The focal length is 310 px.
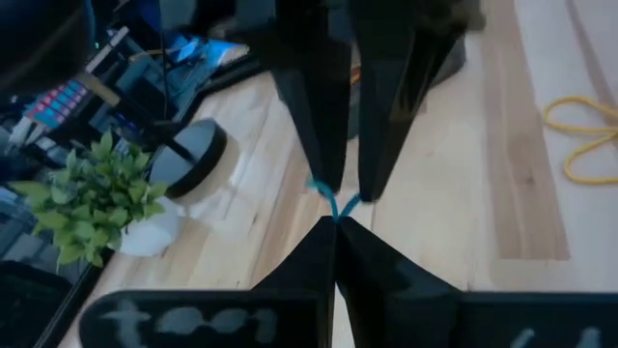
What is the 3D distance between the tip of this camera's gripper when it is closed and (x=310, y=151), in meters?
0.04

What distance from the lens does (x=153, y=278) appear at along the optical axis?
1.335ft

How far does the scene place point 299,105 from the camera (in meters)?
0.12

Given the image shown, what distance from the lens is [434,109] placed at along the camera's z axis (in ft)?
1.03

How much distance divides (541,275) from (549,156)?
9.1cm

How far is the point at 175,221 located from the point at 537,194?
422 millimetres

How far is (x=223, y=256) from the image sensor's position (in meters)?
0.36

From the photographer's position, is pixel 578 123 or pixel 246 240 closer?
pixel 578 123

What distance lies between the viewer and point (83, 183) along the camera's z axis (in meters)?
0.34

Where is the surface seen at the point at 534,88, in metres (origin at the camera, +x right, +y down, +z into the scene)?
(0.191, -0.076, 0.265)

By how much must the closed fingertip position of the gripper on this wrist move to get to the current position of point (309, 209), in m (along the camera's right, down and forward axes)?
(-0.012, 0.014, 0.217)

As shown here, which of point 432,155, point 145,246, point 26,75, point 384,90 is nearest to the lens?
point 384,90

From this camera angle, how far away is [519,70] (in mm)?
285

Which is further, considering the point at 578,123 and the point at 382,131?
the point at 578,123

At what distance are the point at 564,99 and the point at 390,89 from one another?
22.7 cm

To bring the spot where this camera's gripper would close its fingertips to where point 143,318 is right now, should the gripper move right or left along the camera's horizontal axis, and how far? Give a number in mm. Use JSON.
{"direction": "left", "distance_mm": 29}

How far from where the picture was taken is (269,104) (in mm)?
514

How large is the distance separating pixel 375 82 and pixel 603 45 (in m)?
0.27

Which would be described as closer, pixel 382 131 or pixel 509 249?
pixel 382 131

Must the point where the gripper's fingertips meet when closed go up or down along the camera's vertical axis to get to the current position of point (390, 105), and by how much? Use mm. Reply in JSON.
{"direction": "up", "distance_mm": 43}

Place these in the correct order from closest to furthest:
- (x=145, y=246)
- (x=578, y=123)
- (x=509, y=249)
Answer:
(x=509, y=249), (x=578, y=123), (x=145, y=246)

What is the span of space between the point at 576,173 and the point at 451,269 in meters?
0.11

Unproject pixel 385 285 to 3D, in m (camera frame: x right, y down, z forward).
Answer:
(0.015, 0.022, 0.062)

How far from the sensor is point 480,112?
0.28 m

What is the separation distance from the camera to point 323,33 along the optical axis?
13.2 centimetres

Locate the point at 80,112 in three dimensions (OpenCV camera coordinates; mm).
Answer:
(-1279, -359, 1717)

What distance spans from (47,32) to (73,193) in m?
0.17
